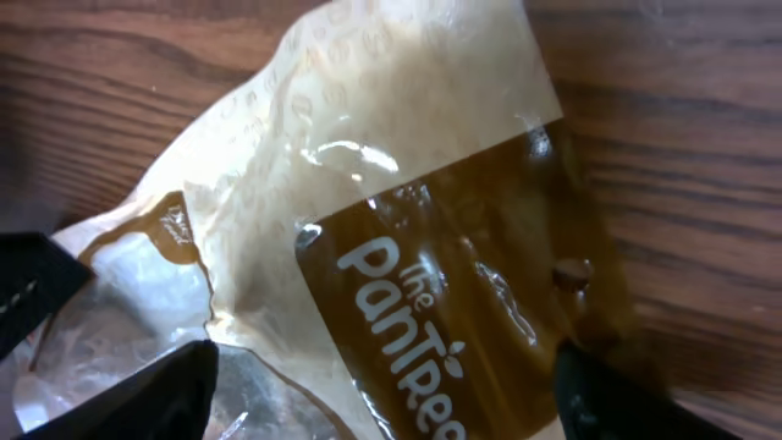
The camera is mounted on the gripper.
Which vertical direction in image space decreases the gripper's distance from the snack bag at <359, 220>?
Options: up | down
up
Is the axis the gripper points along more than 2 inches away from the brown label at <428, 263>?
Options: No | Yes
No
